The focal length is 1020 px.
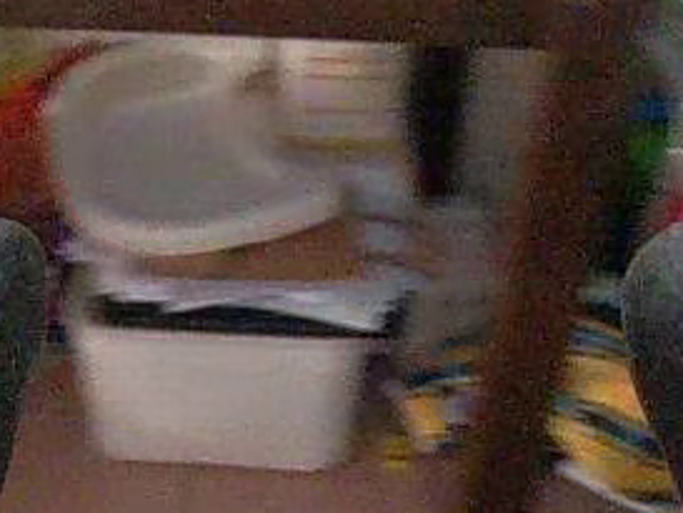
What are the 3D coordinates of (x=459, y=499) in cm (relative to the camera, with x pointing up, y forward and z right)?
(-21.5, 91.3, 10.3)

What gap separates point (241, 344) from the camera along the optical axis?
103.1 cm

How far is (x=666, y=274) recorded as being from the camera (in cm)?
9.6

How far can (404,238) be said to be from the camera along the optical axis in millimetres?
1117

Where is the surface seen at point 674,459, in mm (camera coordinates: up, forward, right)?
(-19, 96, 30)

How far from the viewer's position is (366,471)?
1161mm

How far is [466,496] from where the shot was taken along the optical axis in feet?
2.93

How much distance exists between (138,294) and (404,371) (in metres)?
0.33

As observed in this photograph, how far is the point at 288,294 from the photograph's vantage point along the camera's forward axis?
1030 millimetres

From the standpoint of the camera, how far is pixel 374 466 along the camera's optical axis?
3.835ft

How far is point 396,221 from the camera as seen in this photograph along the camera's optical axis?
1.14 meters

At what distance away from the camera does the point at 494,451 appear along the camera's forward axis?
0.86 meters

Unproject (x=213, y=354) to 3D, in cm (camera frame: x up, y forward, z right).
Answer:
(-10.0, 104.0, -13.2)
